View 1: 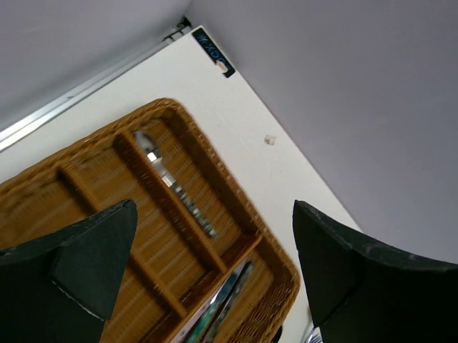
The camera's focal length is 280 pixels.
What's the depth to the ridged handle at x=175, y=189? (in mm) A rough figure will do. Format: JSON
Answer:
{"result_mm": 444}
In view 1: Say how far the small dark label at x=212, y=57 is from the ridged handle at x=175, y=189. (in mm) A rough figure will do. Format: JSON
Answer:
{"result_mm": 286}
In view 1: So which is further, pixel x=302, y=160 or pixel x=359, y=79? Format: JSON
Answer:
{"result": "pixel x=302, y=160"}
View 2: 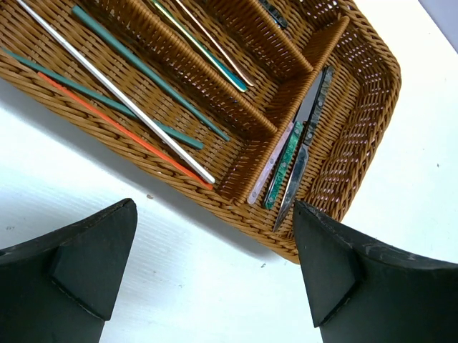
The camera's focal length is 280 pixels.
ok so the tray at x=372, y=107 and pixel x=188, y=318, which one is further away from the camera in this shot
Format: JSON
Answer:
{"result": "tray at x=372, y=107"}
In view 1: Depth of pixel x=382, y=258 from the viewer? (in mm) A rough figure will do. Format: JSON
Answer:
{"result_mm": 72}
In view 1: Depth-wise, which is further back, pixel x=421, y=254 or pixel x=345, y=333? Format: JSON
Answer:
{"result": "pixel x=421, y=254"}
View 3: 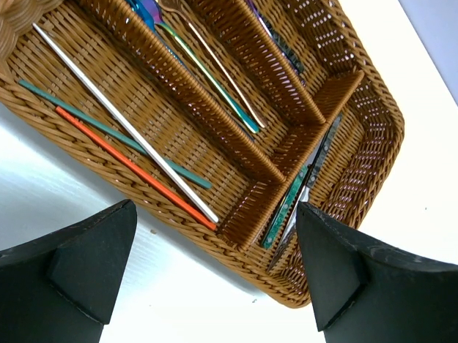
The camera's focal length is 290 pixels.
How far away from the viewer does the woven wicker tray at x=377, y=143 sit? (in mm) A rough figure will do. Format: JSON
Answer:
{"result_mm": 404}
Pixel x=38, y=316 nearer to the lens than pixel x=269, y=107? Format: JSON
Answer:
{"result": true}
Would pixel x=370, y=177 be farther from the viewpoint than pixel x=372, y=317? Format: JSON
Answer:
{"result": true}
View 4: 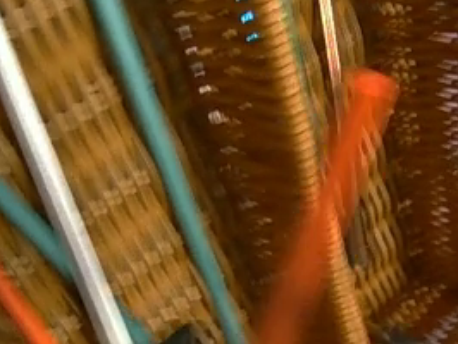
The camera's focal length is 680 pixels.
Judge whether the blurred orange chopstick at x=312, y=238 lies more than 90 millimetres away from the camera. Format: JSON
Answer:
{"result": true}
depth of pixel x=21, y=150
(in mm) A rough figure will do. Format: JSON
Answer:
{"result_mm": 198}
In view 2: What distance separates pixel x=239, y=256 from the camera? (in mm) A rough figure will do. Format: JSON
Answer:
{"result_mm": 339}
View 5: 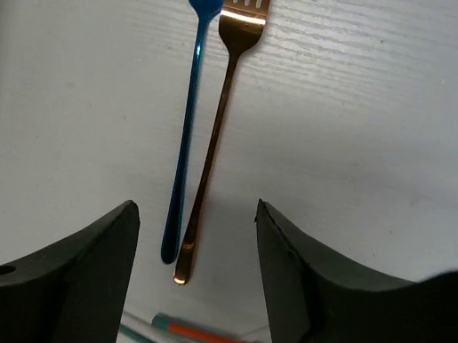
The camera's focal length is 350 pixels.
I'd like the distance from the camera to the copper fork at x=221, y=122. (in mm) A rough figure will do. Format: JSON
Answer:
{"result_mm": 209}
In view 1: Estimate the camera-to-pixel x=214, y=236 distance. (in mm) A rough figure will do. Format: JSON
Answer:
{"result_mm": 469}
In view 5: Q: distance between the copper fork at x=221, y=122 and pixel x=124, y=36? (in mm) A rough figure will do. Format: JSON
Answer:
{"result_mm": 78}
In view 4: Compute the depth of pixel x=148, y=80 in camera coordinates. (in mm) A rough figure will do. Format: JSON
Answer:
{"result_mm": 213}
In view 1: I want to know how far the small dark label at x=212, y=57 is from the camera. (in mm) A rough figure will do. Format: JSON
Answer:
{"result_mm": 556}
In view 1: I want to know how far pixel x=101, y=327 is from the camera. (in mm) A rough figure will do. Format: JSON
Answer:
{"result_mm": 110}
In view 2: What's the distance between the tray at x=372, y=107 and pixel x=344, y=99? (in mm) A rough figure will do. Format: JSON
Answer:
{"result_mm": 39}
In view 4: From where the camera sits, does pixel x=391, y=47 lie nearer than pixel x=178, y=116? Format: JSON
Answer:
{"result": false}
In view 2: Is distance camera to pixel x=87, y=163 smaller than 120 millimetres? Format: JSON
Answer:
{"result": false}
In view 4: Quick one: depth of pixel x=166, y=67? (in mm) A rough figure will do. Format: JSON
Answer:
{"result_mm": 218}
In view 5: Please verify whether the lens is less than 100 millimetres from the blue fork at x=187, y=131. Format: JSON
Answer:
{"result": false}
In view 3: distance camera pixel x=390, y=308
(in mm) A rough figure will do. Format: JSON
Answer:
{"result_mm": 64}
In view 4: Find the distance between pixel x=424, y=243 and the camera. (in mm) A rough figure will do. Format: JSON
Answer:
{"result_mm": 309}
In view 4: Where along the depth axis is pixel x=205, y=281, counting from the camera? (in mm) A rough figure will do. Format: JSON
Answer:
{"result_mm": 249}
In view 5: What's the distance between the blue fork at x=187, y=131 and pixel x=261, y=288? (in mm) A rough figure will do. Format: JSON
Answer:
{"result_mm": 113}
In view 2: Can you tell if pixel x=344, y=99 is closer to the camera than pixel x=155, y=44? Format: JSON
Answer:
{"result": false}
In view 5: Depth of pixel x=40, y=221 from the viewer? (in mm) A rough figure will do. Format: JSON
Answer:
{"result_mm": 243}
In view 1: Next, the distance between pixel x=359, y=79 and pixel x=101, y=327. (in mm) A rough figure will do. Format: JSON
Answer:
{"result_mm": 486}
